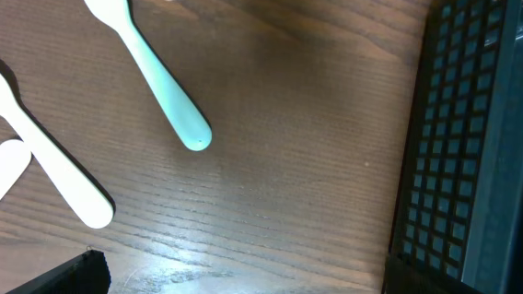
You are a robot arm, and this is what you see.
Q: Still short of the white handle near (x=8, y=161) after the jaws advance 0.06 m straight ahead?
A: yep
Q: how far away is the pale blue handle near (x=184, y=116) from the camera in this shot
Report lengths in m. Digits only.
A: 0.217
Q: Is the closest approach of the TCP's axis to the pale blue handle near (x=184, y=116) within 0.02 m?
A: nope
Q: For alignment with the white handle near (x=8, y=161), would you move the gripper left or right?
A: left
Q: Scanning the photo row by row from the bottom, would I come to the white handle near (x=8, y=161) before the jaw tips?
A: nope
